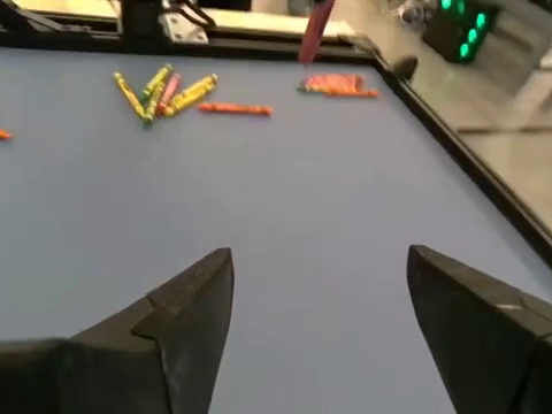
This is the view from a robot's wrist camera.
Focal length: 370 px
What's the forward offset of the red crayon at (174, 81) from the fingertips along the tool axis? I need it in m. Answer in JSON.

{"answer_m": 0.395}

What's the spacing between the jaw tips and the yellow crayon at (125, 87)? I need it in m. Answer in JSON.

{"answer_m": 0.414}

To center the gripper on the red crayon at (174, 81), go left or right? Answer in JSON.

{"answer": "left"}

In the wrist camera's image, what's the vertical gap between the red crayon at (174, 81) and the gripper's pointing direction? I need it in m. Answer in JSON. Count down as positive.

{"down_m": -0.037}

